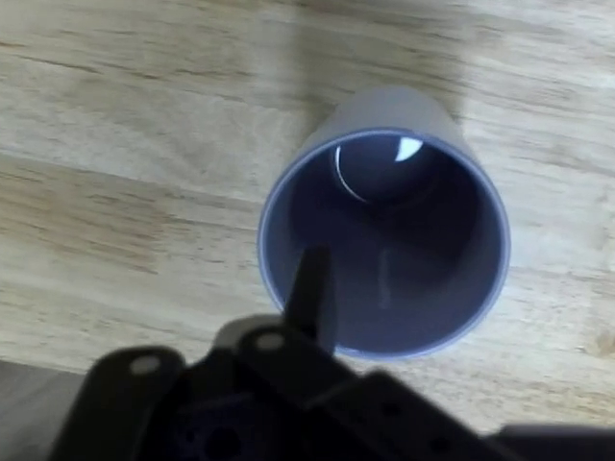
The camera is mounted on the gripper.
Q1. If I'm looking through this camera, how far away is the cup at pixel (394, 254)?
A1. approximately 316 mm

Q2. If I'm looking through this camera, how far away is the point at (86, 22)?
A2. approximately 345 mm

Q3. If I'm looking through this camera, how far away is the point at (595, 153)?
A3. approximately 337 mm

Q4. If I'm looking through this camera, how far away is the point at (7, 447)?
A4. approximately 1330 mm

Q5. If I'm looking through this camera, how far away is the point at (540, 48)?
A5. approximately 322 mm

